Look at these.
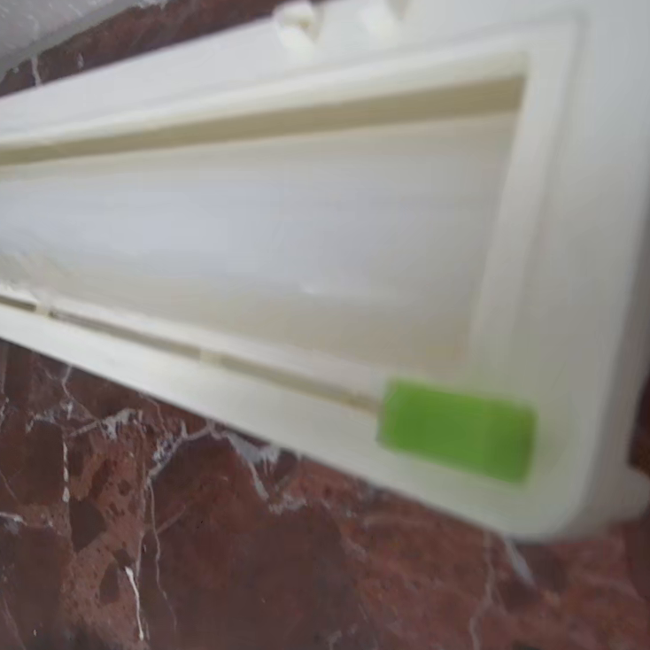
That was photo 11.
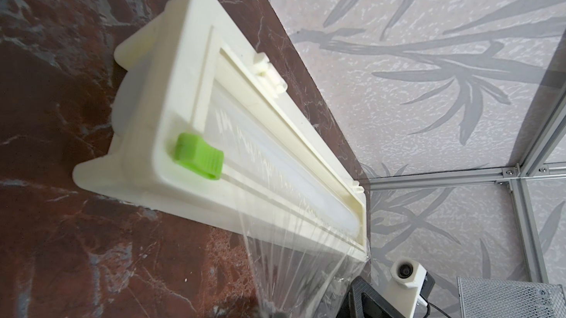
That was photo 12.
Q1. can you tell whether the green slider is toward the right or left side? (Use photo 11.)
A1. right

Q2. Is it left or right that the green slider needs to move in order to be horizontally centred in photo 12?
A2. right

